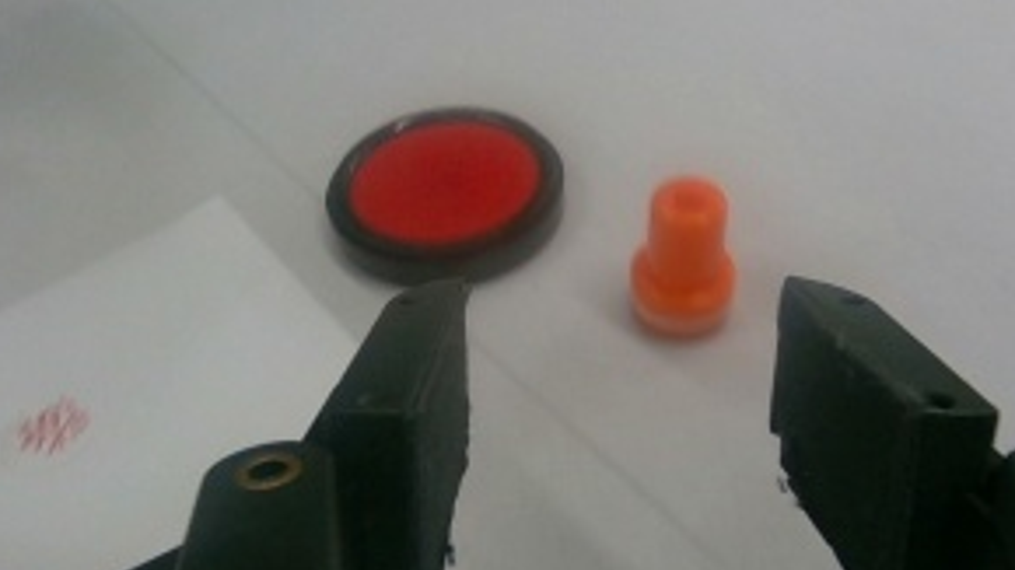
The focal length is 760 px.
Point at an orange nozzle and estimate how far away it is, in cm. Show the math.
Position in the image: (684, 274)
Endpoints: (682, 180), (682, 333)
Apparent span = 333 - 180 = 153 px
Real span ≈ 3.8 cm
Depth = focal length · real span / apparent span = 760 · 3.8 / 153 = 18.9 cm
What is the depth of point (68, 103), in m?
0.286
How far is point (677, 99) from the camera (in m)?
0.264
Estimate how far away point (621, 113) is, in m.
0.260
